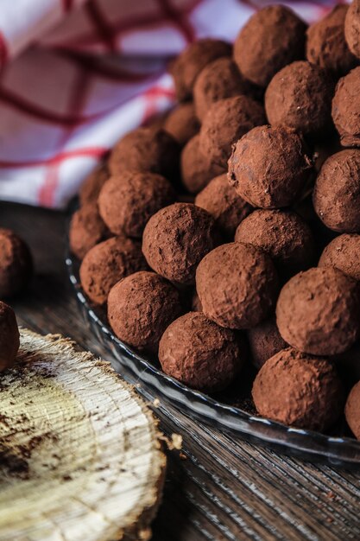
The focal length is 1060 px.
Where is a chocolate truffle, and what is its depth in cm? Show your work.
Location: (299, 391)
Edges: (255, 377), (343, 405)
Apparent size = √((343 - 255)² + (405 - 377)²) = 92 px
Actual size ≈ 2.8 cm
Distance from the camera = focal length × actual size / apparent size = 1060 × 2.8 / 92 = 32.3 cm
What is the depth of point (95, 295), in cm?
38.3
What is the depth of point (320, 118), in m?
0.359
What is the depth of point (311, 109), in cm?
35.7
